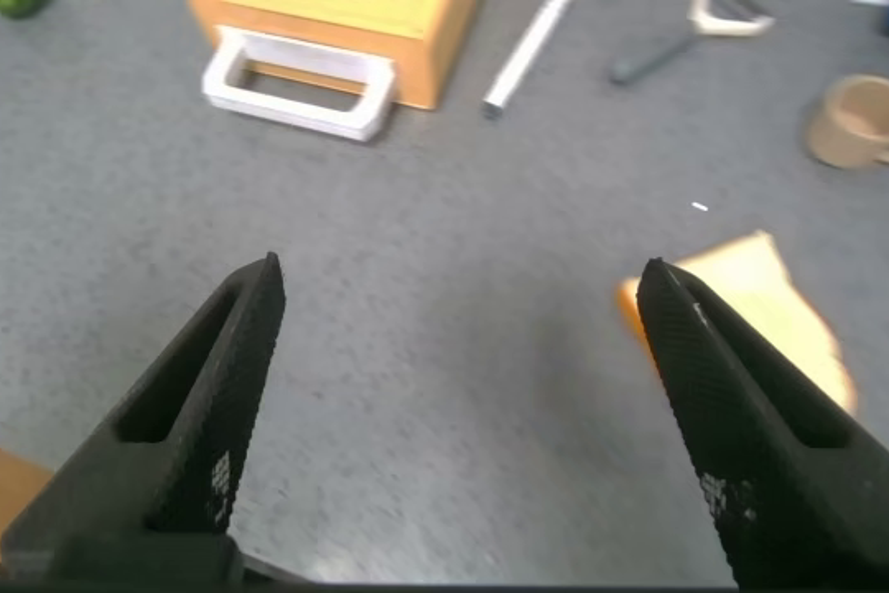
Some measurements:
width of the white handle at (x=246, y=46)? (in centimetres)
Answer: about 6.4 cm
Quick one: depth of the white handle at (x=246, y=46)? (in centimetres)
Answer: about 43.1 cm
